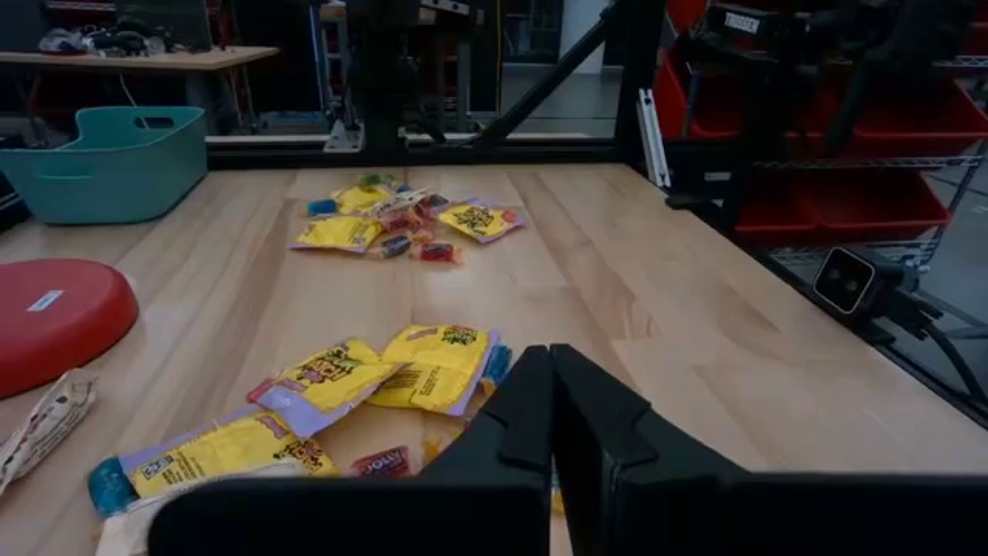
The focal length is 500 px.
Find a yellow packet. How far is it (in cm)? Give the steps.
Pixel: (341, 232)
Edge pixels: (304, 230), (376, 236)
Size in the image = √((376 - 304)² + (236 - 230)²) = 72 px
Actual size ≈ 7.3 cm
Distance = focal length · actual size / size in the image = 500 · 7.3 / 72 = 50.7 cm
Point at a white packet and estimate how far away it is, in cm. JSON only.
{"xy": [59, 410], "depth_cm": 27.4}
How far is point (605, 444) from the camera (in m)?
0.065
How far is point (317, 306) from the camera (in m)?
0.390
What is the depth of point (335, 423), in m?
0.286
